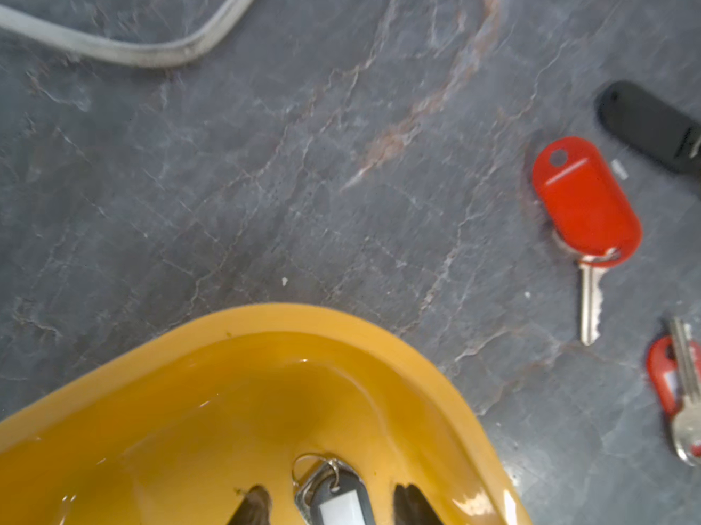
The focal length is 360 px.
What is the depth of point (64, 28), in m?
0.145
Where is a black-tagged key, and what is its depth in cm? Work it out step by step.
Pixel: (638, 118)
Edge pixels: (640, 152), (669, 105)
Size in the image = √((669 - 640)² + (152 - 105)²) = 55 px
True size ≈ 2.2 cm
Distance = focal length × true size / size in the image = 360 × 2.2 / 55 = 14.4 cm
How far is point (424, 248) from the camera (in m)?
0.143
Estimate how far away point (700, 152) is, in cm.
14.5
